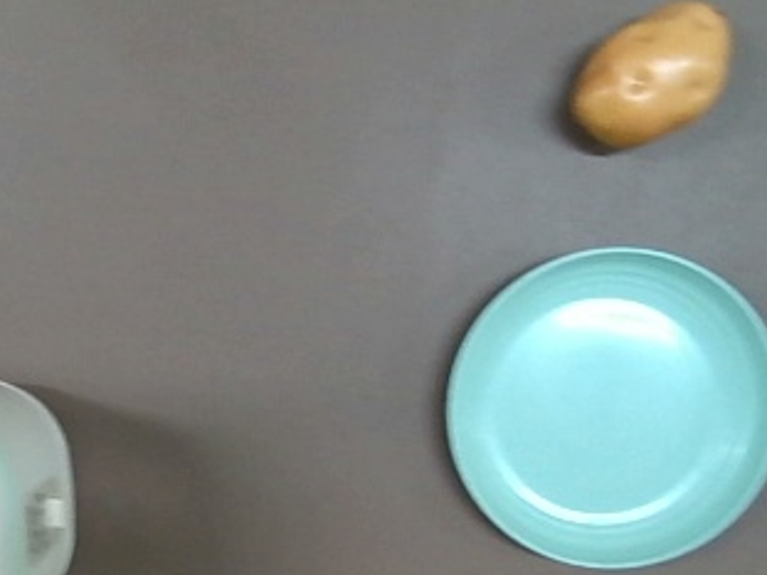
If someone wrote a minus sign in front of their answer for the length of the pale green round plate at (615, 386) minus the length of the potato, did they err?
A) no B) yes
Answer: B
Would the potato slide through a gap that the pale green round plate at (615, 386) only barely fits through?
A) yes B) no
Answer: A
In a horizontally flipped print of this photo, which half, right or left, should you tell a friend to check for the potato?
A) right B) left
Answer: B
